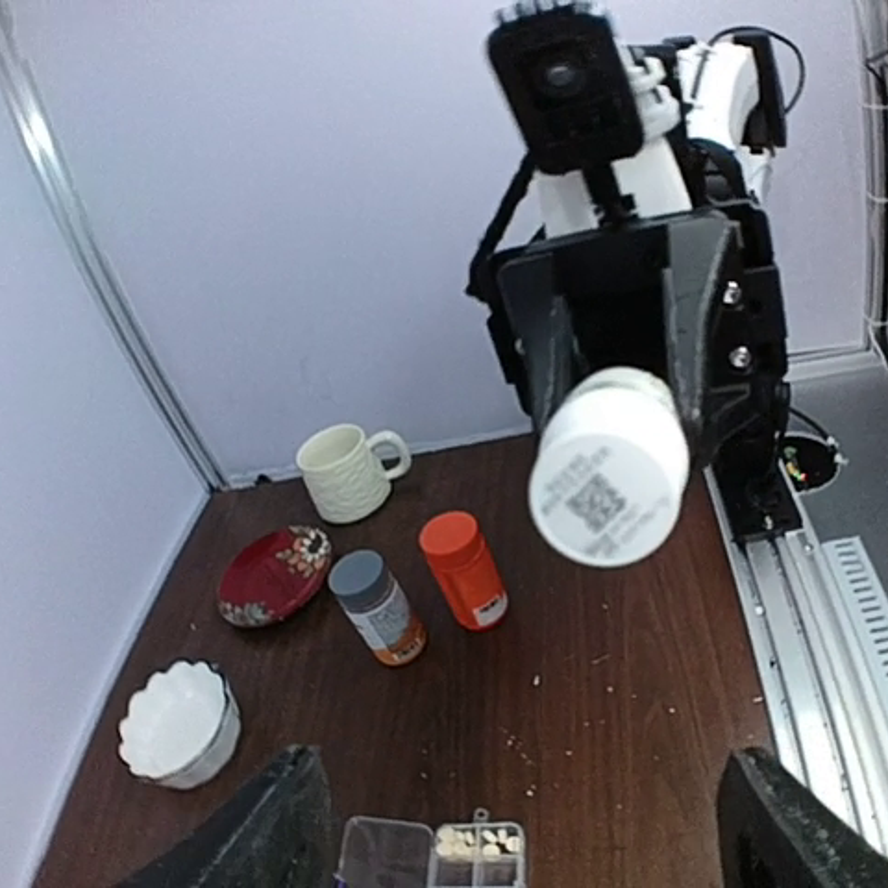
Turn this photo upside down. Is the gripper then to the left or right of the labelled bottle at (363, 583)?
left
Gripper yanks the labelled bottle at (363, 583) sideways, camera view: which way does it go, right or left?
right
